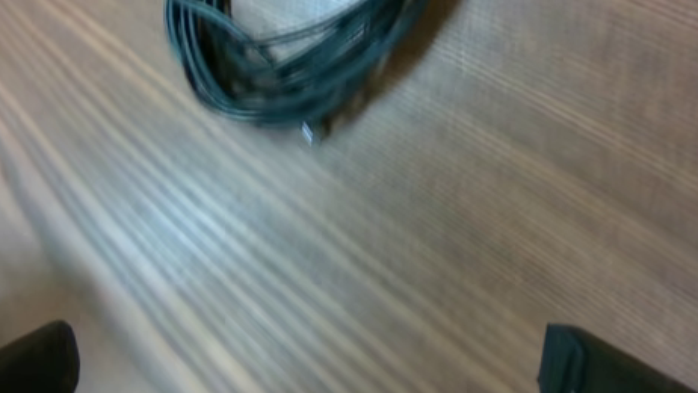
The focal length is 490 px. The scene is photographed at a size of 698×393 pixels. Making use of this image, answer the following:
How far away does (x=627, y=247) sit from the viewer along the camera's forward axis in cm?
15.9

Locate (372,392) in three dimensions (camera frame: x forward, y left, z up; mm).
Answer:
(194, -9, -75)

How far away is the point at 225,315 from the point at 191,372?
3.6 centimetres

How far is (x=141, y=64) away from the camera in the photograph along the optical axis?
0.24 meters

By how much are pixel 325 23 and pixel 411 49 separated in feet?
0.13

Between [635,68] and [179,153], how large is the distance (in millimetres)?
189

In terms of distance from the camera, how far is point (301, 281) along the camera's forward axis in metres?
0.21

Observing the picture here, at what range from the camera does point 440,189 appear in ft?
0.60

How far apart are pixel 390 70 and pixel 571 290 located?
0.329ft

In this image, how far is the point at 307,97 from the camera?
0.623 ft

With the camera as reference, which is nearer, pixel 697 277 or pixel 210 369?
pixel 697 277

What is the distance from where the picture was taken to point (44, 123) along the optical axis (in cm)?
27.5

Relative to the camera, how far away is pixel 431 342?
0.604ft

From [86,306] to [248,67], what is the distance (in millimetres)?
161

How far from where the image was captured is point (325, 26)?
19.6 cm

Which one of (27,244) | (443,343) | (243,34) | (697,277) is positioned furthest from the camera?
(27,244)

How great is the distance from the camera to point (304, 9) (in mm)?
204

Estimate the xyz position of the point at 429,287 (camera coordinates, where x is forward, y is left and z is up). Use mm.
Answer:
(184, -29, -33)

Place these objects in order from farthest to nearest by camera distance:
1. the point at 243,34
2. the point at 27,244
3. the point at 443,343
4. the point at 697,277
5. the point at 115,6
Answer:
1. the point at 27,244
2. the point at 115,6
3. the point at 243,34
4. the point at 443,343
5. the point at 697,277

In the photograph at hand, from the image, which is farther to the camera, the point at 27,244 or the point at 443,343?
the point at 27,244

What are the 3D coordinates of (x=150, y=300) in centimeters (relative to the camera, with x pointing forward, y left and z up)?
(24.1, 9.9, -5.1)

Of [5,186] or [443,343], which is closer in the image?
[443,343]

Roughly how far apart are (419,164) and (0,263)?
27.1 centimetres
